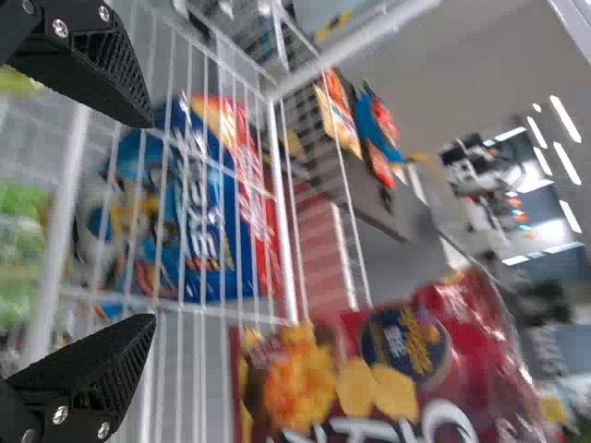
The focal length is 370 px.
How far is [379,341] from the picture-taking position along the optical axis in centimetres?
29.1

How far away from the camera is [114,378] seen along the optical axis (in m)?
0.110

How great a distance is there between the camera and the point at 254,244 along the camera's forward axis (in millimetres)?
438

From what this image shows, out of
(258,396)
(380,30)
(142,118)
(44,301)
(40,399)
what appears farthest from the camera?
(380,30)

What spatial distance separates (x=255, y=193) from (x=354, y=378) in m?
0.258

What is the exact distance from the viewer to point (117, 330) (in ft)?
0.415

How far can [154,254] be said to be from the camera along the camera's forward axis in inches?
16.07

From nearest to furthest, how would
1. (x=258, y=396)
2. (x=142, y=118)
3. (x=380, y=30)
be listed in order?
(x=142, y=118) → (x=258, y=396) → (x=380, y=30)

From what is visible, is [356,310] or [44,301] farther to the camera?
[356,310]

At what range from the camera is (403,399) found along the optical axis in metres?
0.268

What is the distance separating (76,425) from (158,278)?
0.323m

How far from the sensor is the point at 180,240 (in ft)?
1.342

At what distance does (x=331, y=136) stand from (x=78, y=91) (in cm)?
108.1

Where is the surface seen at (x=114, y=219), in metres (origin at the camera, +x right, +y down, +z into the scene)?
(-0.222, 0.000, 0.434)

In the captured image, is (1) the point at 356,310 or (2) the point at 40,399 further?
(1) the point at 356,310

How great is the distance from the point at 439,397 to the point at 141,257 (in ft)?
1.076

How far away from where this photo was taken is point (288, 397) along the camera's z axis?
0.963 feet

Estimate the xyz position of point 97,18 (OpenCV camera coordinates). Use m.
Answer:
(-0.065, -0.064, 0.115)

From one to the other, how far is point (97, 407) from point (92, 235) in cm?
38.5

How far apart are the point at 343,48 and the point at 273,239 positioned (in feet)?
0.938

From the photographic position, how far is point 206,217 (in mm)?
425

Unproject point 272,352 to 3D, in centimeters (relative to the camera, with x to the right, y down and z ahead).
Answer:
(-2.3, 11.7, 31.8)

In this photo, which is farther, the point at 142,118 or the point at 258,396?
the point at 258,396
